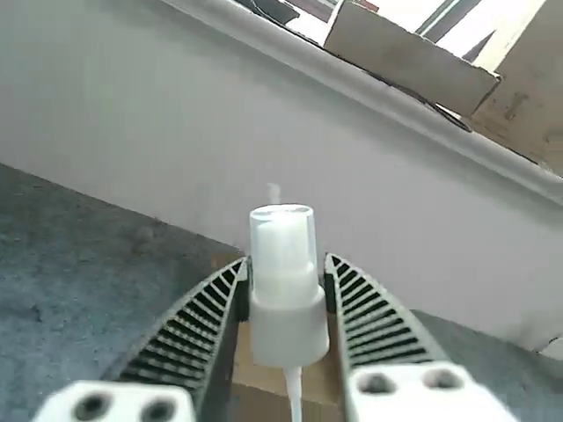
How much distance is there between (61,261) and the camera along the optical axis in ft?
1.221

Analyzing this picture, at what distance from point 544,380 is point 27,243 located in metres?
0.718

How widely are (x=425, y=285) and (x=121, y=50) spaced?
50.8cm

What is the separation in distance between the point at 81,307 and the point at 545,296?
2.162 feet

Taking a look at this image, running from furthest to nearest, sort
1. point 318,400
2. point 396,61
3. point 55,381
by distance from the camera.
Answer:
point 396,61 > point 318,400 > point 55,381

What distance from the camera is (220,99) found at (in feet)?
1.505

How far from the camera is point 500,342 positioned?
0.653 meters

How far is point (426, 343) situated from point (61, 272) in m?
0.356

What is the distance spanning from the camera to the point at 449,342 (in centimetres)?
57.9

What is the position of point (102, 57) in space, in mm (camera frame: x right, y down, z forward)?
(-194, -166, 431)

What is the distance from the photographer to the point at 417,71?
0.394 metres

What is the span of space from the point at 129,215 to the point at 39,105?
0.512 ft

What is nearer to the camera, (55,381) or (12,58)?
(55,381)

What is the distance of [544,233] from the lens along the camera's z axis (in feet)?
1.902

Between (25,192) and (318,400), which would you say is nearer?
(318,400)

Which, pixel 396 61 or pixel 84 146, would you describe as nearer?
pixel 396 61

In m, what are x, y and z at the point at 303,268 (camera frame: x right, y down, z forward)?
(0.007, 0.018, 0.122)

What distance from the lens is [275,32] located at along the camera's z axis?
0.396m

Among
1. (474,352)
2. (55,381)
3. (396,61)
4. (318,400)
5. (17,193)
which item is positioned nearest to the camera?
(55,381)

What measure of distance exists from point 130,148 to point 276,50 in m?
0.205

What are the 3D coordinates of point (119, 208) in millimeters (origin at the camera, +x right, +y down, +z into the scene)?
(-202, -3, 494)

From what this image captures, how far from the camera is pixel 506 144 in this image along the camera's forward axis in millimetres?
471

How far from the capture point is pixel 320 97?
0.470 metres
